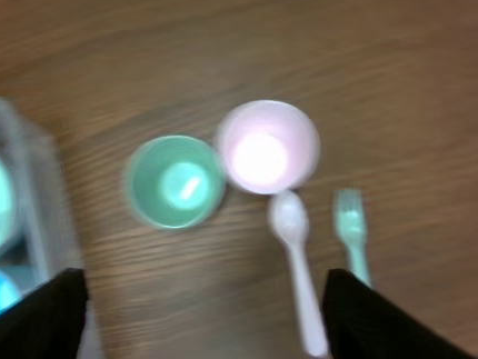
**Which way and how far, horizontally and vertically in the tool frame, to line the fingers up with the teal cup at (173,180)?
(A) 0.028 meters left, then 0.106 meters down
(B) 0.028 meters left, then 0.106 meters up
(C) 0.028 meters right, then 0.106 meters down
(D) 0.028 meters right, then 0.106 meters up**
A

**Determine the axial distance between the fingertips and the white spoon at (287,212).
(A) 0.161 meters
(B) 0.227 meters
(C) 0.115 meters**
B

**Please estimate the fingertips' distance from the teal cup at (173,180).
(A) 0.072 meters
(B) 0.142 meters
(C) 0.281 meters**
C

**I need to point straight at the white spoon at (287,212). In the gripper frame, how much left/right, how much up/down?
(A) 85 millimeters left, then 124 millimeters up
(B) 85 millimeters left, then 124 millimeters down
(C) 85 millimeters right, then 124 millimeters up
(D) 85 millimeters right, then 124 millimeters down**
D

